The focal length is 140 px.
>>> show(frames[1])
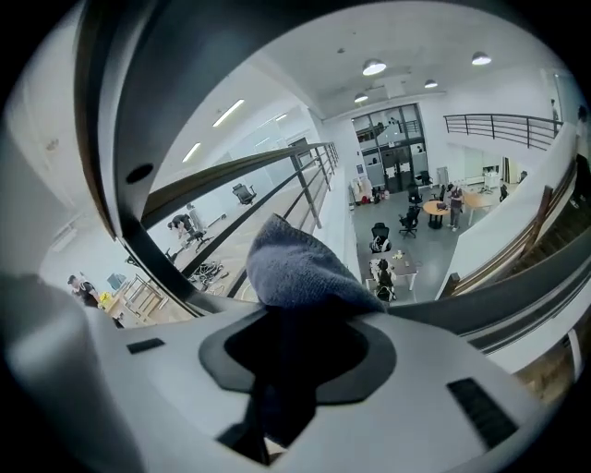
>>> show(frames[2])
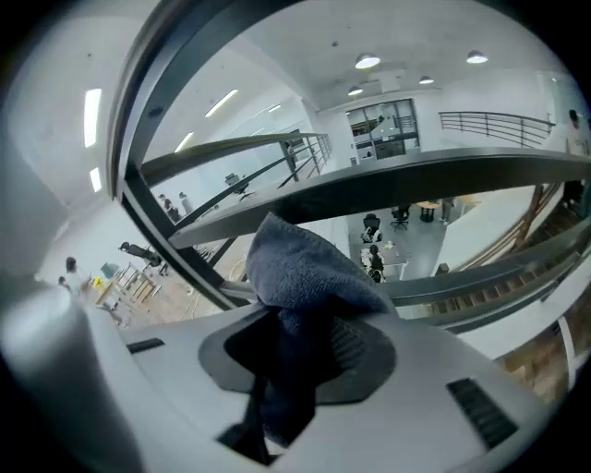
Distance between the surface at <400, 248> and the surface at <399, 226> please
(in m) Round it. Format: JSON {"result_m": 2.3}
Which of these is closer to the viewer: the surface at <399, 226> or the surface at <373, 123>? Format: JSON {"result": "surface at <399, 226>"}
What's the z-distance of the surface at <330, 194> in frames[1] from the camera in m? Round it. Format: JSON {"result_m": 2.7}
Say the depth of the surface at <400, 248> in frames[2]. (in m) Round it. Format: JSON {"result_m": 3.4}
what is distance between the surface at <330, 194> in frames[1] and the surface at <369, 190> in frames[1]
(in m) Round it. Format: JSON {"result_m": 6.7}
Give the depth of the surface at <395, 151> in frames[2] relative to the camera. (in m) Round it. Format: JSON {"result_m": 6.7}
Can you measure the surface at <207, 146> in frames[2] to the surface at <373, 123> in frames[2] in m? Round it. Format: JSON {"result_m": 9.5}
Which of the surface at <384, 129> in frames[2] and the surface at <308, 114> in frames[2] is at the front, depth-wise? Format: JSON {"result": "surface at <308, 114> in frames[2]"}
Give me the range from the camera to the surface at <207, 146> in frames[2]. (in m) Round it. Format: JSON {"result_m": 0.6}
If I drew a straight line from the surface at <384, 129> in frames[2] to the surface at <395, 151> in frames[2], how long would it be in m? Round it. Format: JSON {"result_m": 1.4}
